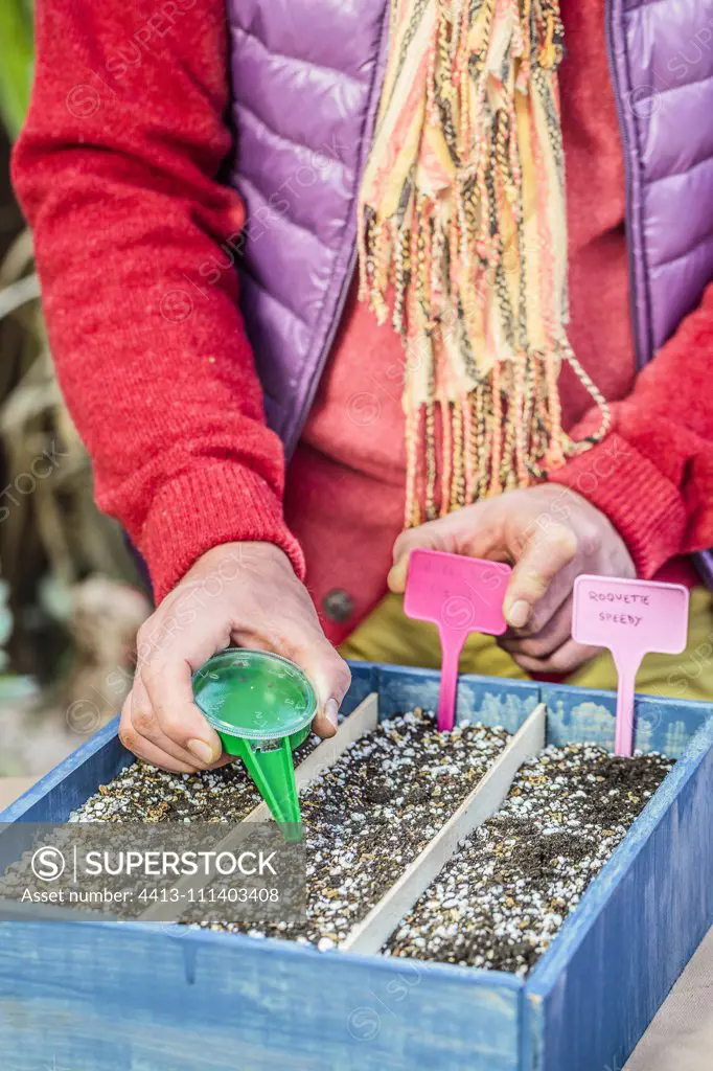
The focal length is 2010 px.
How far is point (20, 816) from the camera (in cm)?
90.8
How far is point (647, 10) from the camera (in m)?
1.018
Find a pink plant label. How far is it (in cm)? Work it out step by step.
Location: (455, 609)
Edge pixels: (449, 730), (457, 554)
Size in pixels = √((457 - 449)² + (730 - 554)²) = 176 px
True size ≈ 9.4 cm
Distance from the camera = focal length · true size / size in pixels = 2010 · 9.4 / 176 = 107.4 cm
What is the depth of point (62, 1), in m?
1.072
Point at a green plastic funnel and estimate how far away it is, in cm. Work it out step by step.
Location: (259, 720)
Edge pixels: (231, 647), (300, 836)
Size in pixels = √((300 - 231)² + (836 - 647)²) = 201 px
True size ≈ 9.3 cm
Distance from the camera = focal length · true size / size in pixels = 2010 · 9.3 / 201 = 93.0 cm
